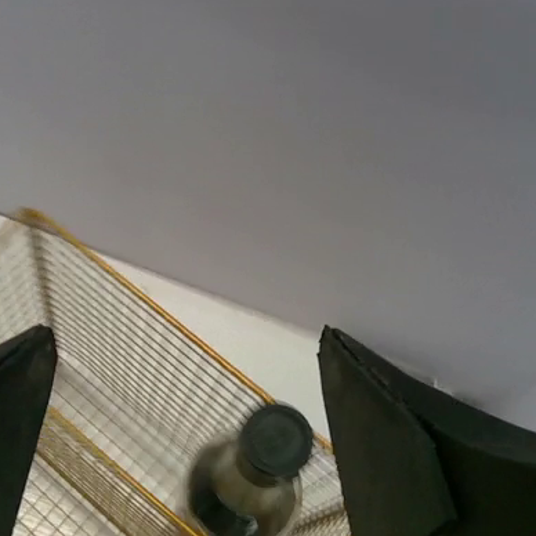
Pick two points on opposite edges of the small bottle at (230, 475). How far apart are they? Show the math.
Physical size: about 6.1 cm
Endpoints: (192, 468), (300, 489)
Apparent size = sqrt((300 - 192)^2 + (489 - 468)^2) = 110 px
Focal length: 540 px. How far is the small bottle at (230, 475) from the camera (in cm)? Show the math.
Distance from the camera = focal length * physical size / apparent size = 540 * 6.1 / 110 = 29.9 cm
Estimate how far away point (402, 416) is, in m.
0.088
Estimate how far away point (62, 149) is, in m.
0.485
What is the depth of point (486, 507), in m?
0.061
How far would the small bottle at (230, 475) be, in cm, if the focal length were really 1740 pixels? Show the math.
Distance from the camera = focal length * physical size / apparent size = 1740 * 6.1 / 110 = 96.5 cm
